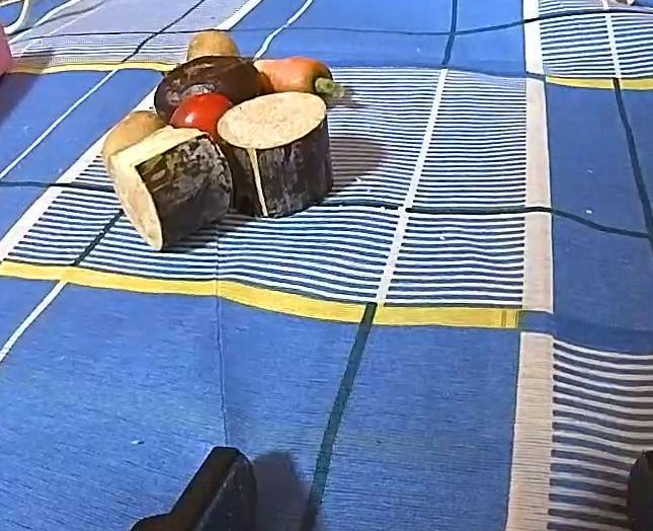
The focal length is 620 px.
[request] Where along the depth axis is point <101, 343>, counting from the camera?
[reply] 0.155 m
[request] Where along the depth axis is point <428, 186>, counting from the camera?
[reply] 0.196 m
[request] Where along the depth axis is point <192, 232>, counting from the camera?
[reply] 0.188 m
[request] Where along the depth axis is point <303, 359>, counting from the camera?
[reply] 0.144 m
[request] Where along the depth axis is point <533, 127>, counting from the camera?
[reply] 0.221 m
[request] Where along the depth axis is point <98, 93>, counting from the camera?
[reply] 0.288 m
